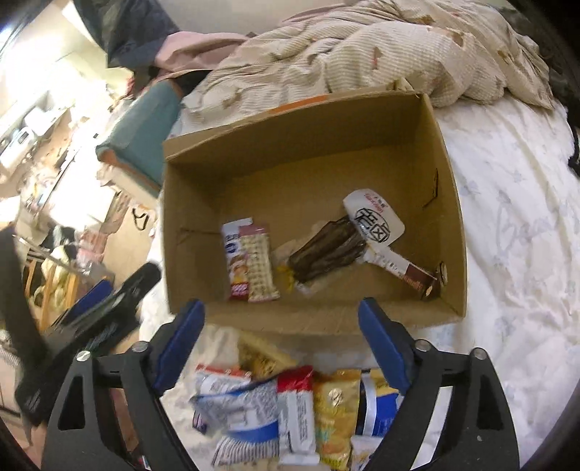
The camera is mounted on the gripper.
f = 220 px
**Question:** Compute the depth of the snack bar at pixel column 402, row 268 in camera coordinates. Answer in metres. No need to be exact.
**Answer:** About 0.20 m

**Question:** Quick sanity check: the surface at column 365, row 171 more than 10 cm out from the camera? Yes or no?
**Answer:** Yes

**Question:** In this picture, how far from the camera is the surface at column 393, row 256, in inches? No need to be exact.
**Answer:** About 8 in

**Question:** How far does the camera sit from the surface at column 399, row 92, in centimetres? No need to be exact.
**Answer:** About 13 cm

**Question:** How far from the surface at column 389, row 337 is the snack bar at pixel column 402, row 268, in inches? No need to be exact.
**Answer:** About 6 in

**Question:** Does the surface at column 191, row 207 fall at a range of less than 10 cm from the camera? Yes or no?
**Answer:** No

